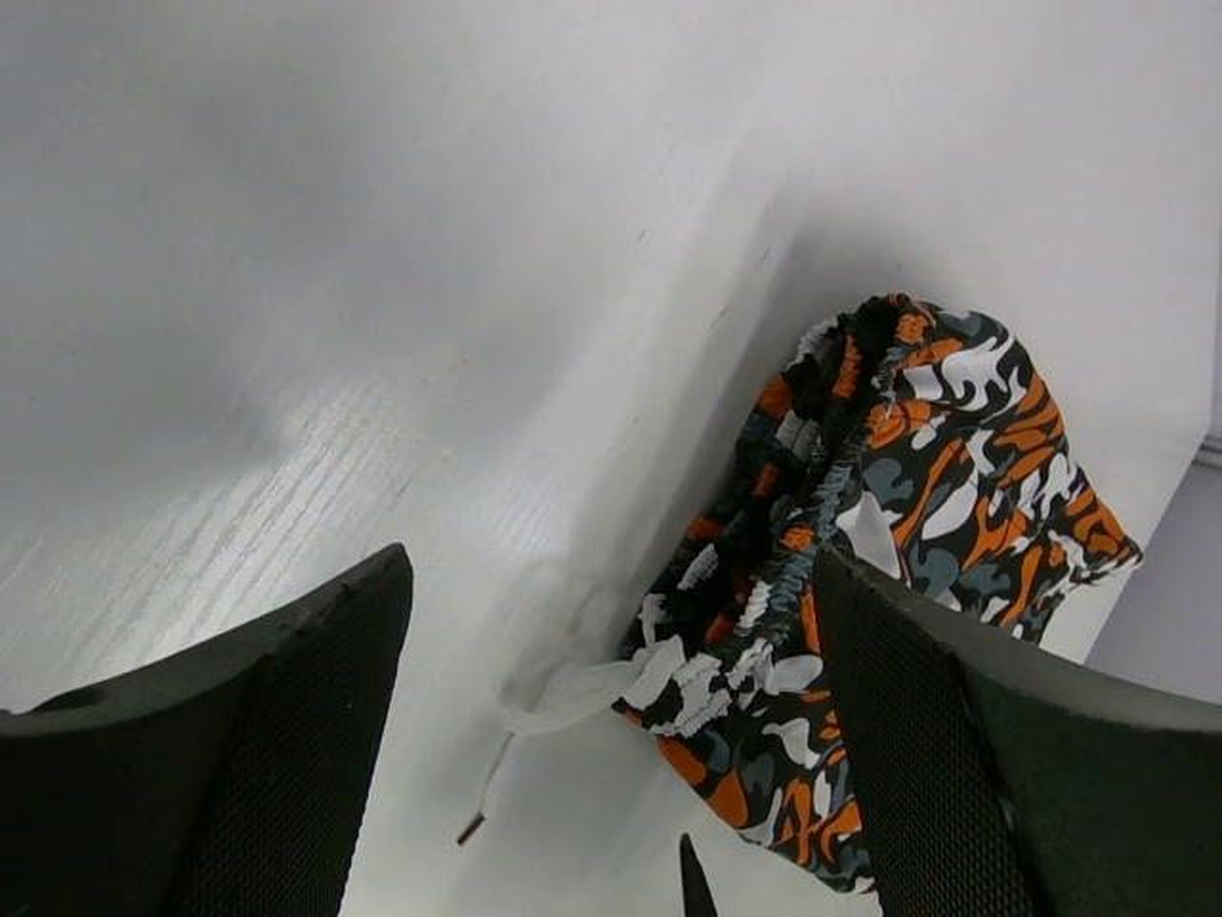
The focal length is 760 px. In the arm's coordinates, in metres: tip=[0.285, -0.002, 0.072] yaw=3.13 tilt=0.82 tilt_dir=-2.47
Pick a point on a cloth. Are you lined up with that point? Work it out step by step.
Cloth: pixel (905, 444)
Where the gripper would land if lowered straight down: (444, 456)
Error right in the image ≈ 0.189 m
Error up in the image ≈ -0.039 m
Image right, in the arm's axes = (cos(yaw), sin(yaw)) = (cos(3.13), sin(3.13)) = (-1.000, 0.012)
Image up, in the arm's axes = (-sin(yaw), cos(yaw)) = (-0.012, -1.000)
Move = error right × image right + error up × image up = 0.189 × (-1.000, 0.012) + (-0.039) × (-0.012, -1.000) = (-0.189, 0.041) m
New position = tip + move = (0.285, -0.002) + (-0.189, 0.041) = (0.096, 0.039) m
Distance to move = √((-0.189)² + 0.041²) = 0.193 m
Lined up (within 0.02 m)? 0.193 ≥ 0.02, so no
